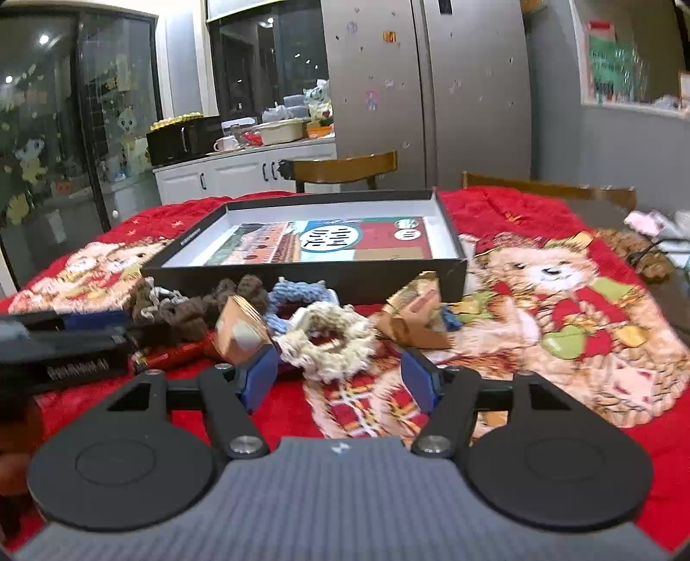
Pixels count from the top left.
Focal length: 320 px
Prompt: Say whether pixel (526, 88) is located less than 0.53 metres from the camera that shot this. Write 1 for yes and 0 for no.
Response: 0

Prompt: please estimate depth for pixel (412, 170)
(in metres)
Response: 1.378 metres

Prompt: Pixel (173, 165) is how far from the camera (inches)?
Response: 74.3 inches

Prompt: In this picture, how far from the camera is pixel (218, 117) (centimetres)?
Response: 200.9 centimetres

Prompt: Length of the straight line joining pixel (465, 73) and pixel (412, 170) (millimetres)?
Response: 526 millimetres

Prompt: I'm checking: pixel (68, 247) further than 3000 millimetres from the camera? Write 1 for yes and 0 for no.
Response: 0

